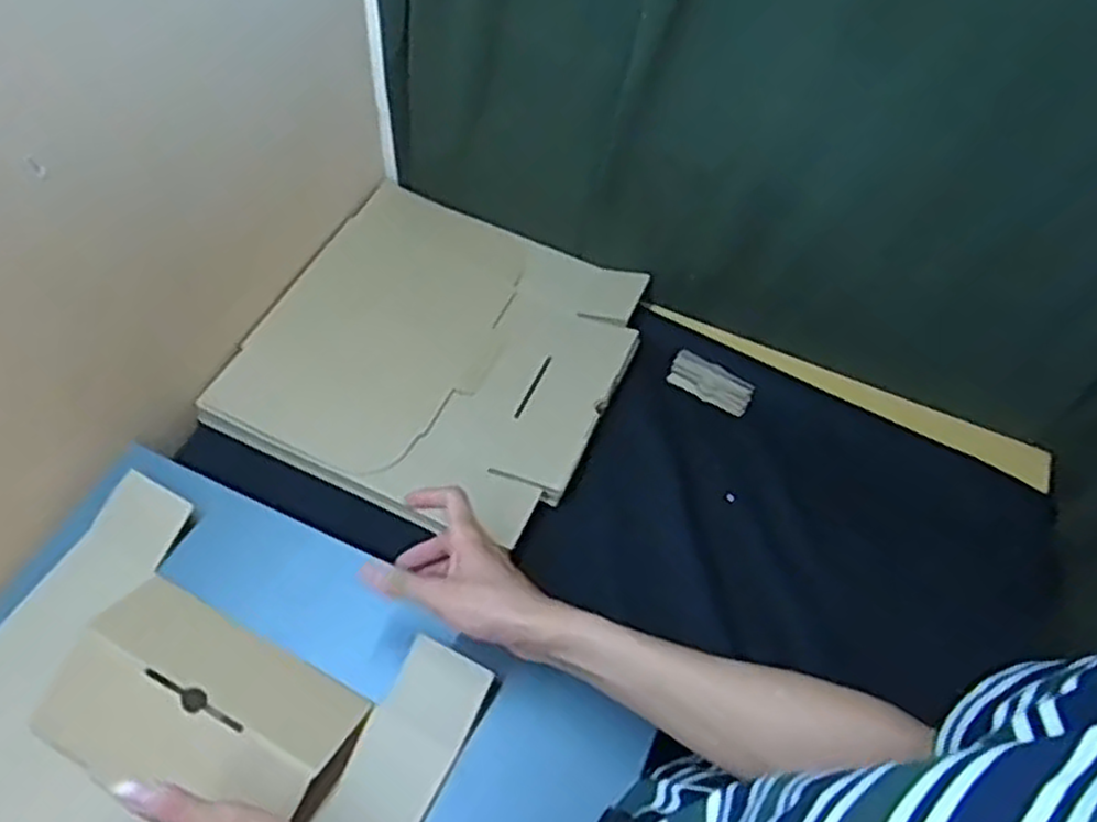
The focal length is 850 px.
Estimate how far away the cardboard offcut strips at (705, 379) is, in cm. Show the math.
Opposite edges: (671, 363), (750, 403)
Real size: about 9.3 cm
Size in the image = sqrt((750 - 671)^2 + (403 - 363)^2) = 89 px
Depth = focal length * real size / size in the image = 850 * 9.3 / 89 = 88.8 cm
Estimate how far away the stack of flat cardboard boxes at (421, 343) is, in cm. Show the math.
Opposite edges: (269, 311), (582, 457)
Real size: about 35.4 cm
Size in the image = sqrt((582 - 269)^2 + (457 - 311)^2) = 345 px
Depth = focal length * real size / size in the image = 850 * 35.4 / 345 = 87.2 cm
